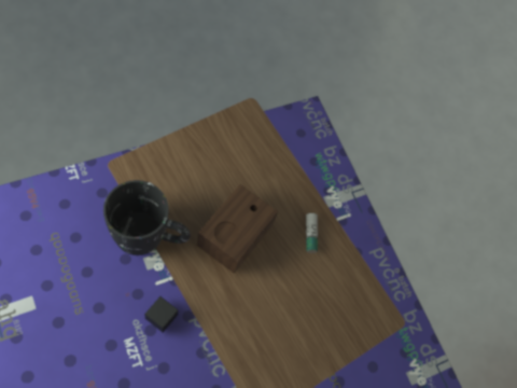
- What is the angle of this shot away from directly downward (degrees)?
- 25°
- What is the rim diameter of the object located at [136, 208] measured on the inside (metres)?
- 0.07 m
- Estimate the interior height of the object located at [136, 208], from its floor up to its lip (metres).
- 0.08 m
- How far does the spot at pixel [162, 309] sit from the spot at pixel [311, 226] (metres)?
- 0.21 m
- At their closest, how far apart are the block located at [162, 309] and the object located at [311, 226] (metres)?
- 0.18 m
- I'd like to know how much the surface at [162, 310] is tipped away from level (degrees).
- 0°
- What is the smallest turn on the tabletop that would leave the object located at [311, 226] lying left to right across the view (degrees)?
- 89°
